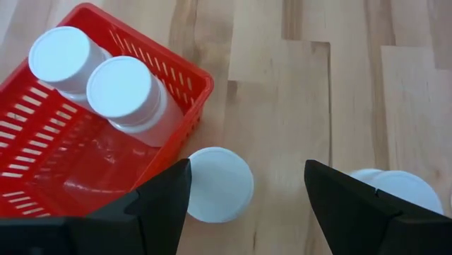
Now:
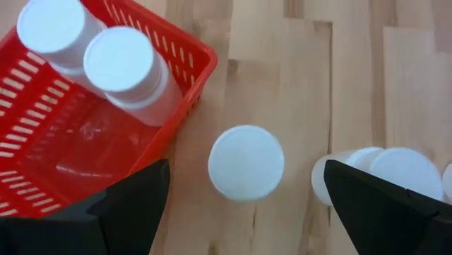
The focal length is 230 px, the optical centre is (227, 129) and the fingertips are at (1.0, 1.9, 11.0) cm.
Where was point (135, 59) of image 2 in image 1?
[134, 85]
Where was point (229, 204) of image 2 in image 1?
[228, 226]
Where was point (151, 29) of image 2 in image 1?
[152, 56]
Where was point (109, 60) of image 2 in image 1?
[111, 87]
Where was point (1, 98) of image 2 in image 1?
[12, 123]
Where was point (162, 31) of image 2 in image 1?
[161, 57]
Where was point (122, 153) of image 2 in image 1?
[126, 171]
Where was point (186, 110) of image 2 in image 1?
[187, 131]
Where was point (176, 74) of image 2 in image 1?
[177, 96]
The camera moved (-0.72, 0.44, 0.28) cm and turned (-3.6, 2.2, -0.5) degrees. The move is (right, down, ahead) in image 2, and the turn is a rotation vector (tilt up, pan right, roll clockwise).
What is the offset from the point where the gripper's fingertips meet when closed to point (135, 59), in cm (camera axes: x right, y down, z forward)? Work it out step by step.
Same point in image 1: (134, 85)
Lens distortion: small, but the shift is too small to rely on once the turn is undone
Depth by eye: about 11.3 cm
Right of the camera = (x - centre x) * depth / focal length = (135 - 227) * 11.3 / 230 = -4.5 cm
Down from the camera = (y - centre y) * depth / focal length = (59 - 129) * 11.3 / 230 = -3.4 cm
From the fingertips = (right, down, depth) - fingertips = (-4.5, -3.4, 11.3) - (1.0, 1.9, 11.0) = (-5.5, -5.3, 0.3) cm
Between the fingers? no
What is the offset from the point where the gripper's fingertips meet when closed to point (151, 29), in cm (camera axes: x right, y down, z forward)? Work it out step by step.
Same point in image 1: (152, 56)
Lens distortion: small
Corrected for the turn = (152, 56) rotated by (3.6, -2.2, 0.5) degrees = (141, 38)
Parallax in x = 141 - 151 = -10 px
Pixels from centre = 141 - 227 = -86 px
Depth = (focal length * move right - pixels from centre * move ahead) / parallax = (230 * (-0.72) - (-86) * 0.28) / (-10) = (-165.6 - (-24.08)) / (-10) = -141.52 / (-10) = 14.2 cm
Right of the camera: about -4.8 cm
Down from the camera: about -6.3 cm
From the fingertips = (right, down, depth) - fingertips = (-4.8, -6.3, 14.2) - (1.0, 1.9, 11.0) = (-5.8, -8.2, 3.2) cm
Between the fingers? no
